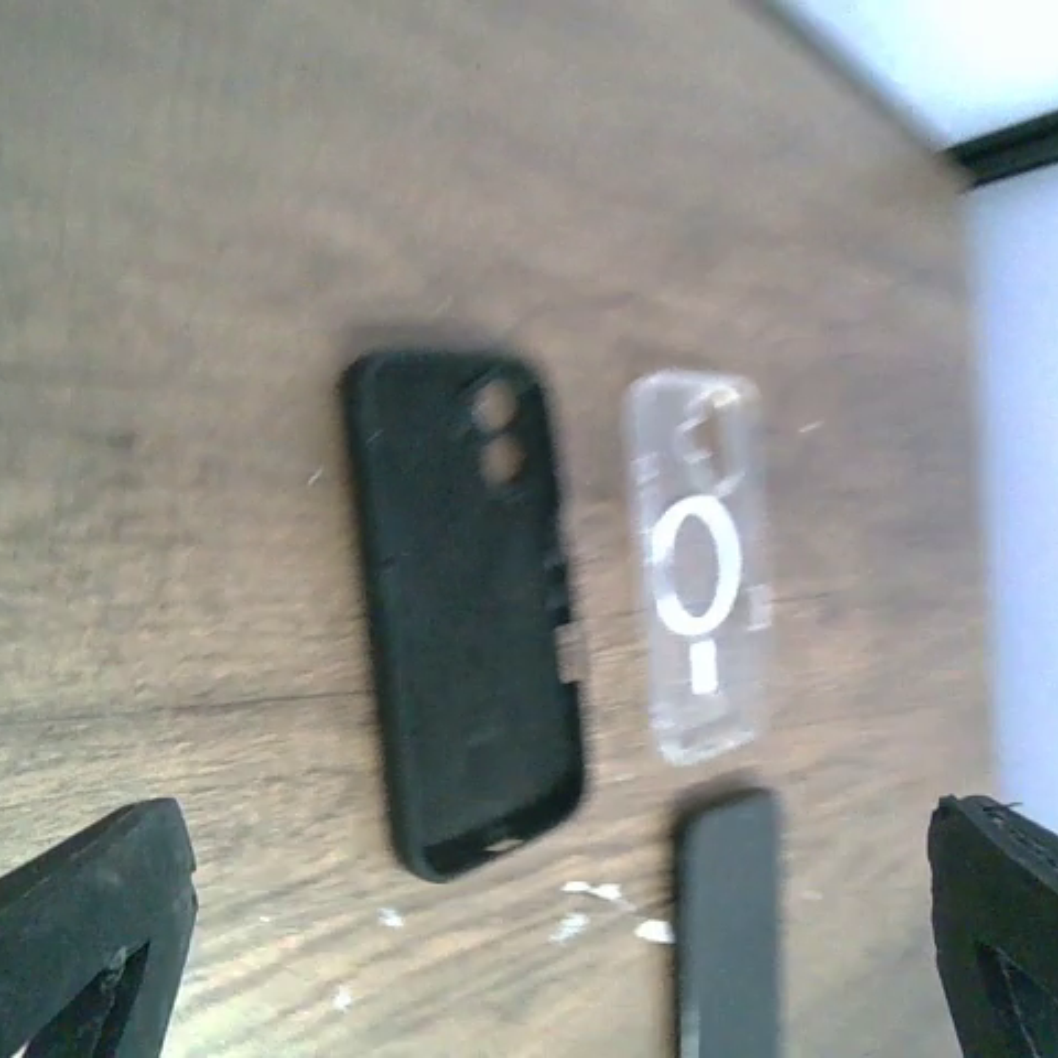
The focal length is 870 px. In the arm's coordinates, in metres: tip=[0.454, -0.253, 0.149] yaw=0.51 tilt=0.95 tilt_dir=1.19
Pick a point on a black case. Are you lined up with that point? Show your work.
Black case: at (466, 607)
Going straight down, the gripper lands at: (96, 741)
Gap right in the picture ≈ 0.103 m
Gap up in the picture ≈ 0.031 m
Picture right, in the arm's axes = (cos(yaw), sin(yaw)) = (cos(0.51), sin(0.51)) = (0.873, 0.488)
Picture up, in the arm's axes = (-sin(yaw), cos(yaw)) = (-0.488, 0.873)
Move = gap right × picture right + gap up × picture up = 0.103 × (0.873, 0.488) + 0.031 × (-0.488, 0.873) = (0.075, 0.077) m
Target = tip + move = (0.454, -0.253) + (0.075, 0.077) = (0.529, -0.176) m
Length of the move = √(0.075² + 0.077²) = 0.107 m
Lined up (within 0.02 m)? 0.107 ≥ 0.02, so no
